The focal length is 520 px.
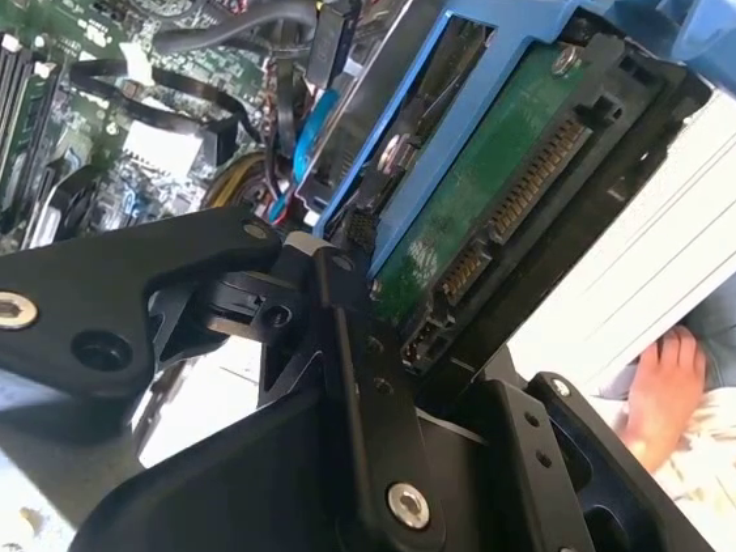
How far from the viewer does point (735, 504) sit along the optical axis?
612 mm

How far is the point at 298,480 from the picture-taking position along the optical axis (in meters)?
0.07

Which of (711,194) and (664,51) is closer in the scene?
(664,51)

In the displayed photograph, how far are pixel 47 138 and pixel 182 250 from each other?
340 mm

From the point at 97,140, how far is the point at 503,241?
350 millimetres

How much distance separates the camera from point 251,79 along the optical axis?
1.110 ft

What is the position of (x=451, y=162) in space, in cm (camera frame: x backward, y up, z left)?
(-11.8, 2.6, -1.9)

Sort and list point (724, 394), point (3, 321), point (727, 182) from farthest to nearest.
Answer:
point (724, 394)
point (727, 182)
point (3, 321)

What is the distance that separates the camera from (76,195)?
0.33 m

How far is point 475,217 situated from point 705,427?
2.438 feet

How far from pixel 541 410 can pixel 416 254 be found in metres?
0.04

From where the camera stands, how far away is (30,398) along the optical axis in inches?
2.35

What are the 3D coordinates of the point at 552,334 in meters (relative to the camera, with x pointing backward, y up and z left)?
(-0.476, -0.054, -0.171)

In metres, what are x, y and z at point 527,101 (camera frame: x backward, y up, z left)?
(-0.099, 0.034, -0.031)

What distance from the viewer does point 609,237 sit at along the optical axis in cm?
42.3

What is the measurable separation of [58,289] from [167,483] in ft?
0.10

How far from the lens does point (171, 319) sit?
94mm

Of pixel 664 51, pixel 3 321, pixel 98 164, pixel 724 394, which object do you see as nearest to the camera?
pixel 3 321

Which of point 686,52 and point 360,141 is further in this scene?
point 360,141

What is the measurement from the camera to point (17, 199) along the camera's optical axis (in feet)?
1.21

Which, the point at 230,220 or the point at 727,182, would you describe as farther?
the point at 727,182

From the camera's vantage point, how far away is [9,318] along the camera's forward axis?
0.06 metres

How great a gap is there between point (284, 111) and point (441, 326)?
177 millimetres
